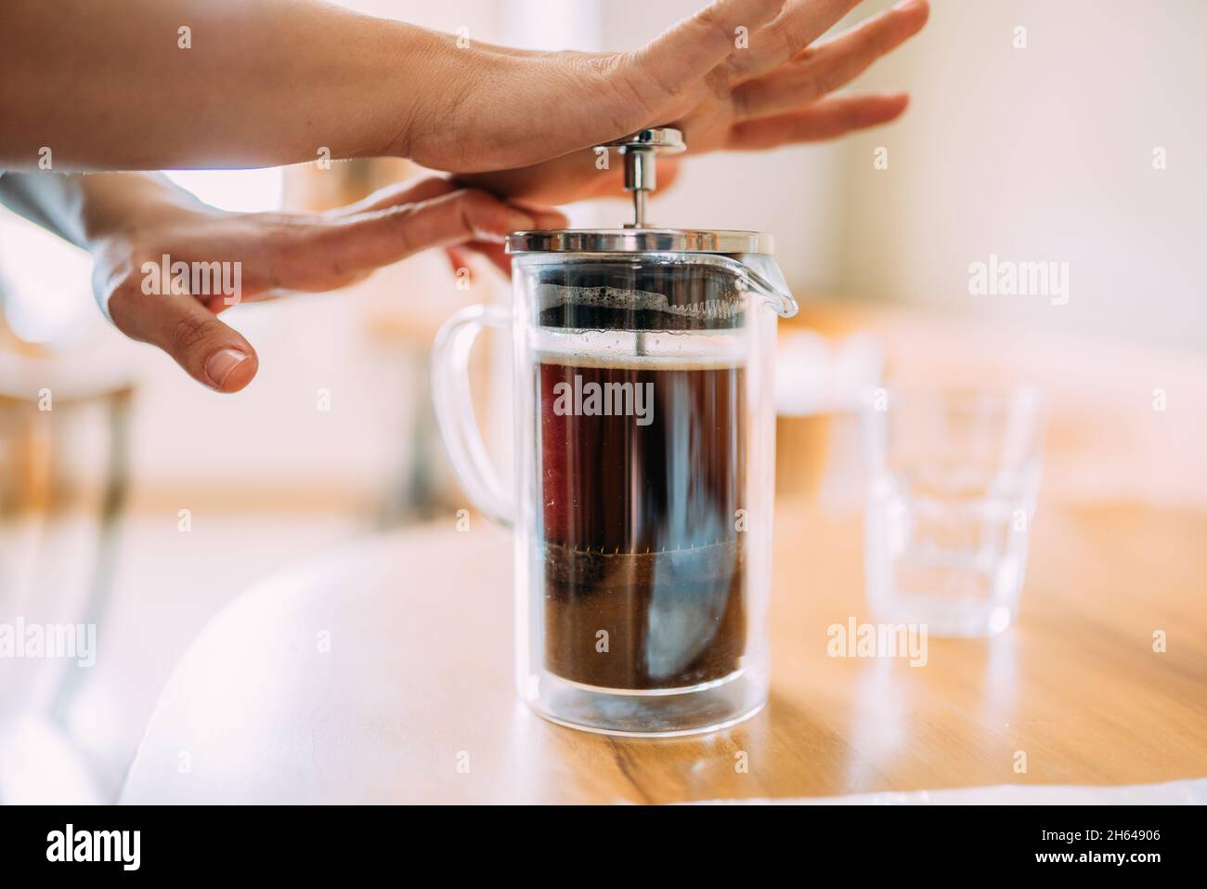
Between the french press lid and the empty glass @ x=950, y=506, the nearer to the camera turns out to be the french press lid.
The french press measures 12.2 cm across.
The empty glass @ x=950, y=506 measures 7.9 cm across.
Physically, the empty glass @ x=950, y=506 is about 11.8 cm in length.
